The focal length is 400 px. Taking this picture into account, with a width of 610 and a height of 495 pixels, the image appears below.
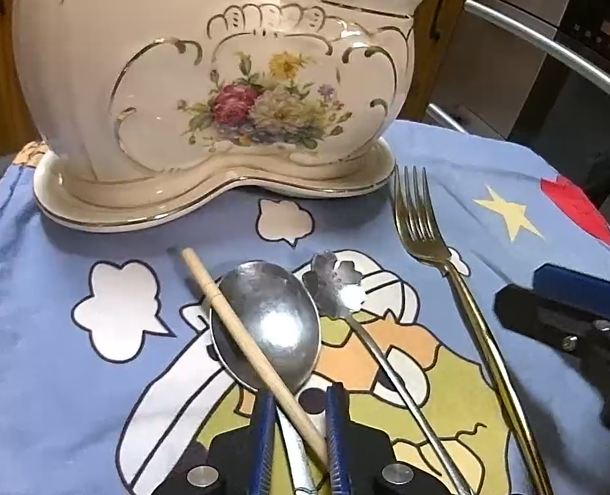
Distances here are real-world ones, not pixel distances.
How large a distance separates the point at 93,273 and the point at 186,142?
0.065 meters

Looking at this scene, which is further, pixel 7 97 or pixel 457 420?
pixel 7 97

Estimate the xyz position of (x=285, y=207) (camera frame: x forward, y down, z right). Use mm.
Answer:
(195, -20, -10)

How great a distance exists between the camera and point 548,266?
0.527 feet

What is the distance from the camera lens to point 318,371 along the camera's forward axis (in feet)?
0.454

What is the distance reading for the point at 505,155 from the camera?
30.8 cm

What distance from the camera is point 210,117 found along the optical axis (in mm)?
139

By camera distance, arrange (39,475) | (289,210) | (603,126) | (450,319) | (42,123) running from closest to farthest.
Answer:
(39,475), (42,123), (450,319), (289,210), (603,126)

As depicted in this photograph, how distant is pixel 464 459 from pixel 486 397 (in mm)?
31

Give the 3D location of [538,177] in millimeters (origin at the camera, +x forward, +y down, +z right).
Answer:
(295, -65, 197)

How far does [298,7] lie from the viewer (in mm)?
127

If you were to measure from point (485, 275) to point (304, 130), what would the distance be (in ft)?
0.389

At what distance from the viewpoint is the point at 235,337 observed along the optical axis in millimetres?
130

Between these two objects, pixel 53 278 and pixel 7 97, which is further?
pixel 7 97

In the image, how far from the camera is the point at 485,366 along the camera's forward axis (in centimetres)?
15.3

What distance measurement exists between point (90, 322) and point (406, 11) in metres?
0.173

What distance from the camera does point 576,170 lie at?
0.455 metres

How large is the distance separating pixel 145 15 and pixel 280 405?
0.129 meters

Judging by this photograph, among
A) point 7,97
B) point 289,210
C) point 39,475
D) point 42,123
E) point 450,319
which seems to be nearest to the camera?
point 39,475

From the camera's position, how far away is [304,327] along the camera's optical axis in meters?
0.144

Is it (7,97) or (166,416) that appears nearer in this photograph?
(166,416)

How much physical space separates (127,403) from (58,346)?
3.7cm

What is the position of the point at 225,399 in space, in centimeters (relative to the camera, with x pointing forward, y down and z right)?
(12.3, 5.0, -2.6)
